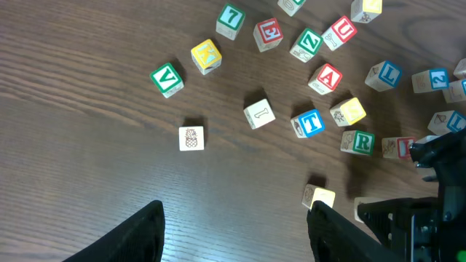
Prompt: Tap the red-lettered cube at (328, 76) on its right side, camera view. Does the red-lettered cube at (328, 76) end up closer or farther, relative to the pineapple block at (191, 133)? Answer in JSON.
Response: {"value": "closer"}

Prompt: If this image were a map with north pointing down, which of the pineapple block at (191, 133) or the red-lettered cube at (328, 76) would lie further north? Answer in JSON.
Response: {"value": "the pineapple block"}

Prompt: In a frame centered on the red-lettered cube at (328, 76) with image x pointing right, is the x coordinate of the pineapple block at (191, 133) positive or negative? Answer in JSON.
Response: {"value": "negative"}

